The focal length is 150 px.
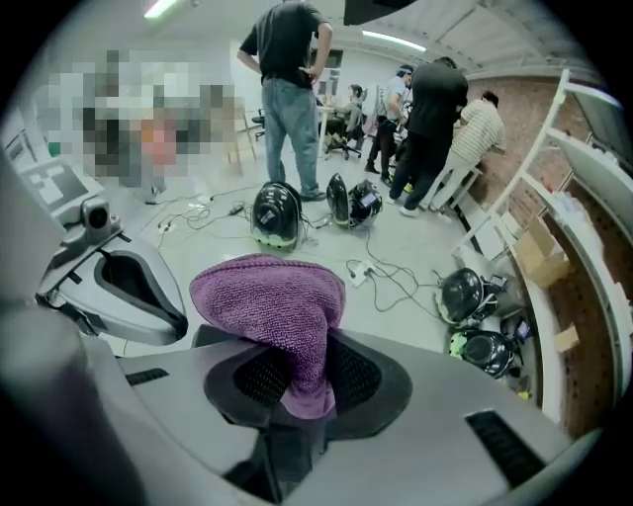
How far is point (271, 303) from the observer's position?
0.257 feet

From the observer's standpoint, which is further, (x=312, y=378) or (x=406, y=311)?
(x=406, y=311)

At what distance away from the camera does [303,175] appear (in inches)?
48.01

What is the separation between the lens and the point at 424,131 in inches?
36.02

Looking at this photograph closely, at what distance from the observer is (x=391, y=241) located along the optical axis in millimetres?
1211

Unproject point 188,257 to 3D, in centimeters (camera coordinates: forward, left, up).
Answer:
(89.9, 90.3, -2.0)

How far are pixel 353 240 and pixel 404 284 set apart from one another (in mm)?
502

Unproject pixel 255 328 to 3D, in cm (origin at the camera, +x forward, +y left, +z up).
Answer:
(7.1, 3.0, -3.9)

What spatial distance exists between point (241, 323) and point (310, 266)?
0.186ft

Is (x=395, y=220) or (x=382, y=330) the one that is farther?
(x=395, y=220)

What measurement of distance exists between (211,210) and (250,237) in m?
0.573

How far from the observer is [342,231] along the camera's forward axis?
1.206m

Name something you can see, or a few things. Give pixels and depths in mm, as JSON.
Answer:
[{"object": "cloth", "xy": [269, 308], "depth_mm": 77}]

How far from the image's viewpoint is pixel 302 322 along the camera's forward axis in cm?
7.9

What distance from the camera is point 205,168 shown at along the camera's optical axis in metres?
1.716

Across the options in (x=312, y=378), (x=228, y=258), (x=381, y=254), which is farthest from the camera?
(x=381, y=254)

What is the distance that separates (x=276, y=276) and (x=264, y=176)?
1.894 m

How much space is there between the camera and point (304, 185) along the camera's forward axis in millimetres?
1297
